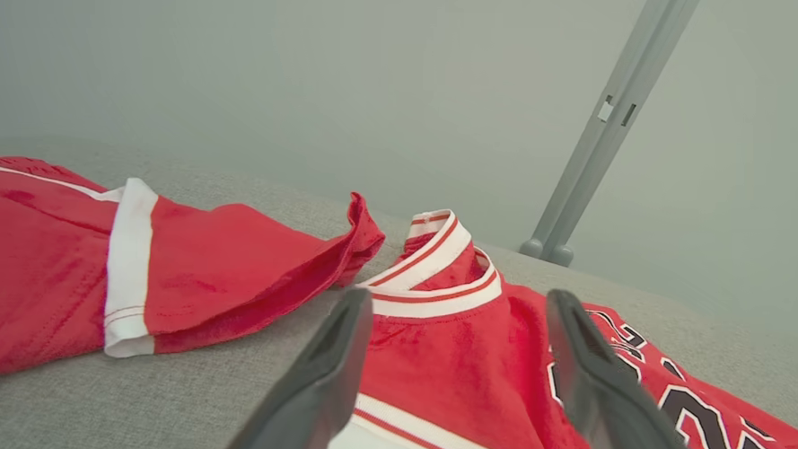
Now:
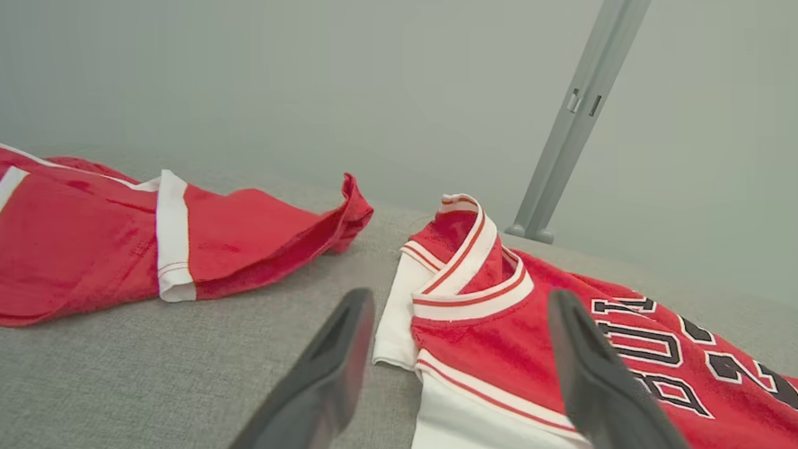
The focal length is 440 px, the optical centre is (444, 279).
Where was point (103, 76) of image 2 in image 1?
[89, 61]
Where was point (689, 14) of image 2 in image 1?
[741, 21]
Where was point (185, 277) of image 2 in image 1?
[139, 329]
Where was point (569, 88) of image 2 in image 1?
[601, 95]
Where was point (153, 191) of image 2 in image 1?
[115, 204]
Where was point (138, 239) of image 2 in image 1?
[82, 273]
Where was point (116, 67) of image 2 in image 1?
[103, 51]
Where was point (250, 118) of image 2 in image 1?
[250, 113]
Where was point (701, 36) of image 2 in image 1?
[751, 46]
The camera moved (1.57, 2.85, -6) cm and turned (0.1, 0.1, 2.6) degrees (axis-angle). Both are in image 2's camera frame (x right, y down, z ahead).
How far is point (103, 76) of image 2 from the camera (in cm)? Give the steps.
Same point in image 1: (89, 61)
Lens distortion: too large to triangulate
Depth by eye ≈ 58.6 cm
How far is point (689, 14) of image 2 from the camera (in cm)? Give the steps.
Same point in image 1: (741, 21)
Lens distortion: too large to triangulate
Depth by eye ≈ 59.3 cm
